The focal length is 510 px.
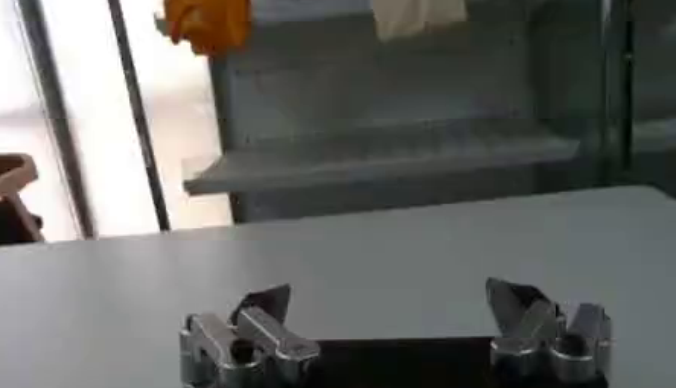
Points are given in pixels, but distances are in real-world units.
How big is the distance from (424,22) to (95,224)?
1.52 metres

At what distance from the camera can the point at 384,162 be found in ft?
3.75

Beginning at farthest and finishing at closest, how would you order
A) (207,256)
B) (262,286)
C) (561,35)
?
(561,35) → (207,256) → (262,286)

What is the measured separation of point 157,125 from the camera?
1.82 meters

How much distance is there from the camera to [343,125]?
4.951 ft

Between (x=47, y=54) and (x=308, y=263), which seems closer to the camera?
(x=308, y=263)

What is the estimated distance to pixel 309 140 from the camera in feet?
4.77

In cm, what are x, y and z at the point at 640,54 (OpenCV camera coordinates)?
(83.3, -38.6, 131.7)

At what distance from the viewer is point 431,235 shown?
517 mm

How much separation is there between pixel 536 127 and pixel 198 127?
3.676ft

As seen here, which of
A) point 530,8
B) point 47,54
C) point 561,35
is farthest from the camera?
point 47,54

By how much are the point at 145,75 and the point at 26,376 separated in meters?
1.56

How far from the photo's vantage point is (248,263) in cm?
51.5

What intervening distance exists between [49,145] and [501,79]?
1.63 m

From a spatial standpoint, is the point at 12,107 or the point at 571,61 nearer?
the point at 571,61

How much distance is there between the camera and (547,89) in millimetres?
1297

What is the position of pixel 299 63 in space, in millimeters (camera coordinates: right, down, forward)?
(-110, -378, 1467)

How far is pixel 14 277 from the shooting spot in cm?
56.9

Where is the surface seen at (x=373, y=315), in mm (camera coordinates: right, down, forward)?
(28, 92, 383)

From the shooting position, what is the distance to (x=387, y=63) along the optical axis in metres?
1.44

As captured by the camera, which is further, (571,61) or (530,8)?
(530,8)

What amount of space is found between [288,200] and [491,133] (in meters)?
0.64

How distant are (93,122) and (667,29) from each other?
187.2 cm
